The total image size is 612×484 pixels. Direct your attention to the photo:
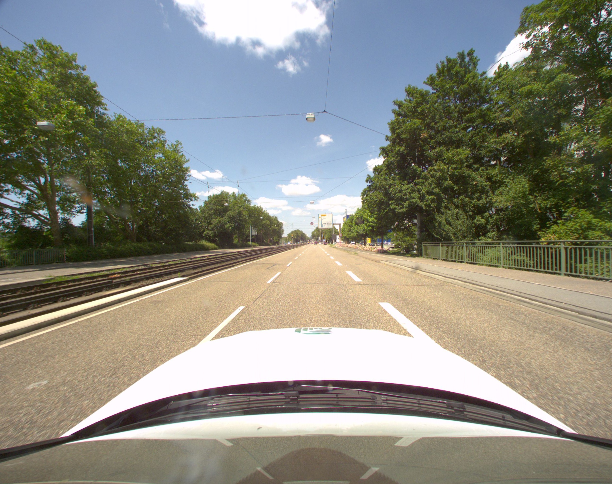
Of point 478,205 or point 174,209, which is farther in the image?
point 174,209

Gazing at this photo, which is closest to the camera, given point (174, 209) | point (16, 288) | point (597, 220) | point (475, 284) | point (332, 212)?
point (475, 284)

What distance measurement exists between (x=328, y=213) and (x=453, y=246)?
140 ft

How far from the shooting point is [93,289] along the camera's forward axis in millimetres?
7988

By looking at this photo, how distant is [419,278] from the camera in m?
8.69

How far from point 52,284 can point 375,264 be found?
1514 centimetres

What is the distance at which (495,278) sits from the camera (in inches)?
285

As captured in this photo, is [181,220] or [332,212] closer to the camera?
[181,220]

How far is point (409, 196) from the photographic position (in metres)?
17.0

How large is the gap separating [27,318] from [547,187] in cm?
2032

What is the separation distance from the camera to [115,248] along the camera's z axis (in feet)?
81.8

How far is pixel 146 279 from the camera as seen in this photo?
10002 mm

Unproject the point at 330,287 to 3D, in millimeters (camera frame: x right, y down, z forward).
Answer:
(615, 1431, 7073)

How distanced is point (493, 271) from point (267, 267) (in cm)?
1029

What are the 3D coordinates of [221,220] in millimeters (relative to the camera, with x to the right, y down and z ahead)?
(-20258, -4594, 52379)

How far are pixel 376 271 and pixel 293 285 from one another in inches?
189

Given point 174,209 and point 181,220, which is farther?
point 181,220

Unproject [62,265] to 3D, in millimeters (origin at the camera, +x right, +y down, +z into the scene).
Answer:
(-17699, 1758, 16375)

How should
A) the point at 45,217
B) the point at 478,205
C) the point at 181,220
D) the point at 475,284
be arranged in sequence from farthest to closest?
the point at 181,220 → the point at 45,217 → the point at 478,205 → the point at 475,284

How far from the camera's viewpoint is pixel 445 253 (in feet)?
48.0

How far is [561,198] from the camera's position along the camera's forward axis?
38.7ft

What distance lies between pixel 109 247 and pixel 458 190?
33236 millimetres

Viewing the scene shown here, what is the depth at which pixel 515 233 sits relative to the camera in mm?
14561
